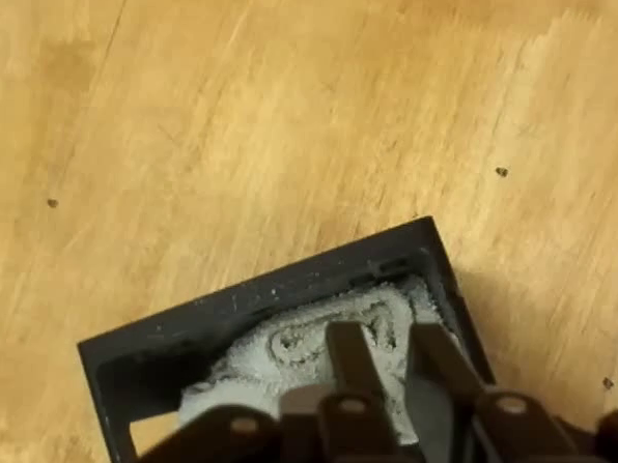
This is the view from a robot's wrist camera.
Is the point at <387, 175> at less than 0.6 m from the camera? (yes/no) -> Yes.
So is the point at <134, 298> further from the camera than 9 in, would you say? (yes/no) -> Yes.
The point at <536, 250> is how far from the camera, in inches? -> 15.3
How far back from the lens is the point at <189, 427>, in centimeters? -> 11.8
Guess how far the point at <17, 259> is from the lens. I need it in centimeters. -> 42.2
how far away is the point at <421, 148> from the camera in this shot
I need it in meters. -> 0.404
